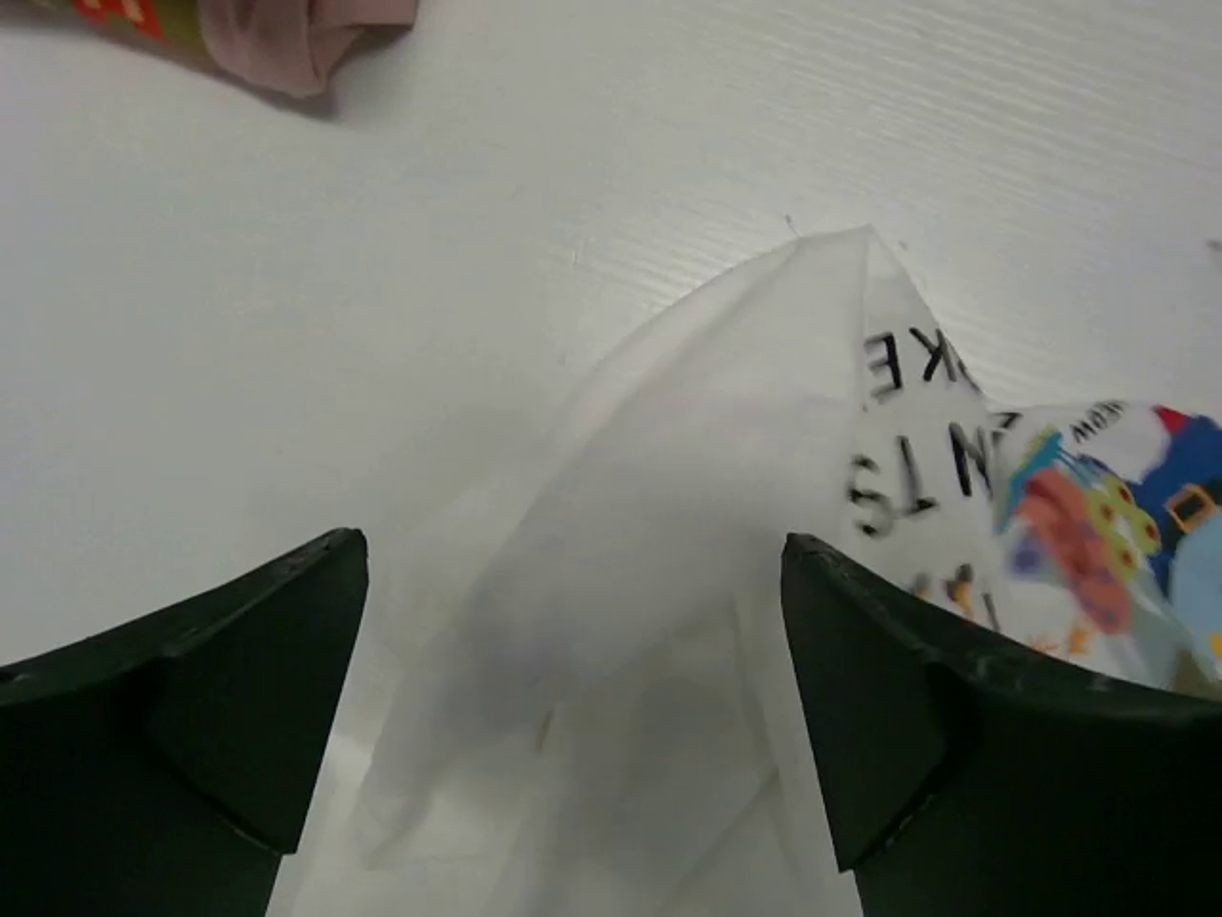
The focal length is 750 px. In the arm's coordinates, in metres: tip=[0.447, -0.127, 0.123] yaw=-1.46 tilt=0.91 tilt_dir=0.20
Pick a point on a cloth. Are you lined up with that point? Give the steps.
Cloth: at (596, 583)
Spot straight below the gripper: (621, 523)
Offset right in the picture ~ -0.008 m
Offset up in the picture ~ -0.021 m
Picture right, in the arm's axes = (cos(yaw), sin(yaw)) = (cos(-1.46), sin(-1.46)) = (0.111, -0.994)
Picture up, in the arm's axes = (-sin(yaw), cos(yaw)) = (0.994, 0.111)
Move = offset right * picture right + offset up * picture up = -0.008 * (0.111, -0.994) + (-0.021) * (0.994, 0.111) = (-0.022, 0.006) m
New position = tip + move = (0.447, -0.127) + (-0.022, 0.006) = (0.425, -0.121) m
Distance to move = sqrt((-0.022)**2 + 0.006**2) = 0.023 m
Lined up (within 0.02 m)? 0.023 >= 0.02, so no
